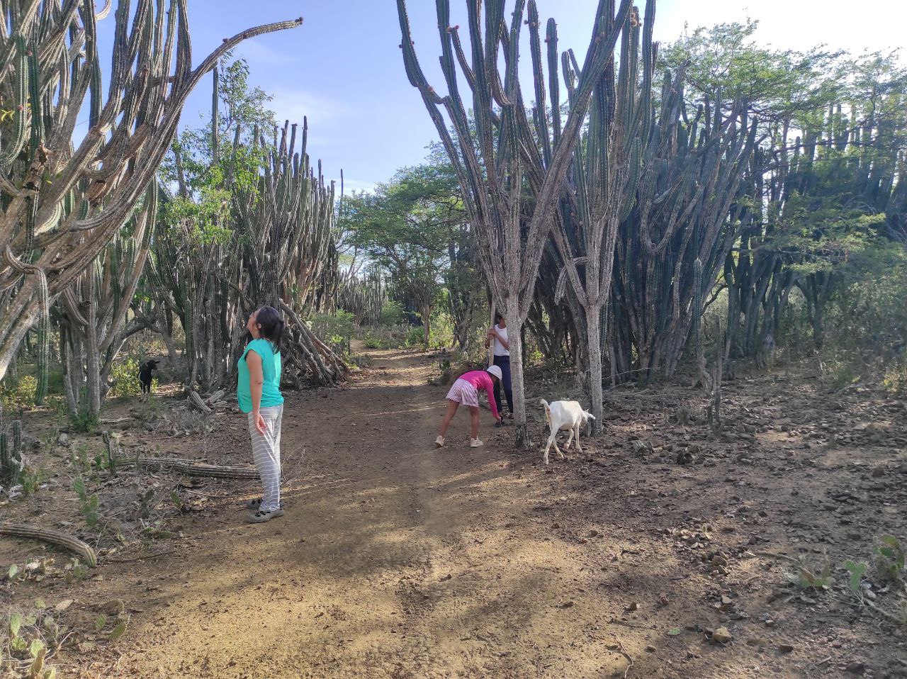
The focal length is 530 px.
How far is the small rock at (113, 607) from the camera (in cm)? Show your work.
Opposite edges: (100, 608), (124, 608)
True size ≈ 12.2 cm
Apparent size = 124 - 100 = 24 px
Distance from the camera = focal length × true size / apparent size = 530 × 12.2 / 24 = 269.4 cm
